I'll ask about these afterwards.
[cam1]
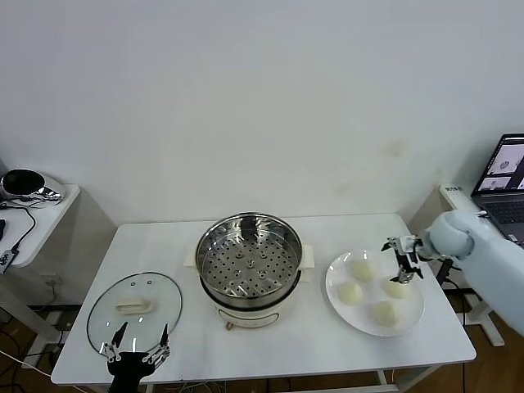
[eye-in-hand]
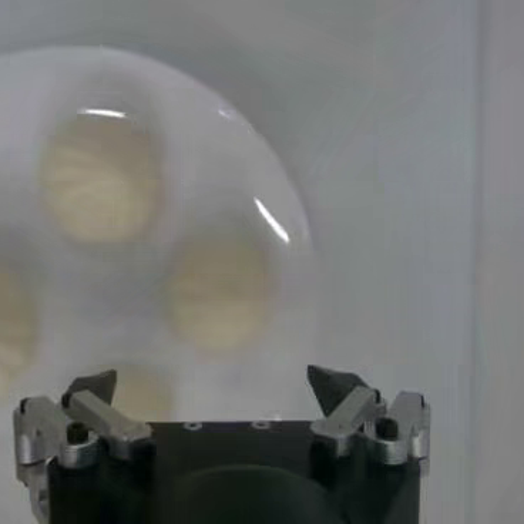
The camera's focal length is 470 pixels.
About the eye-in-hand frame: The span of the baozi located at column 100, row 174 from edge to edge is 79 millimeters.
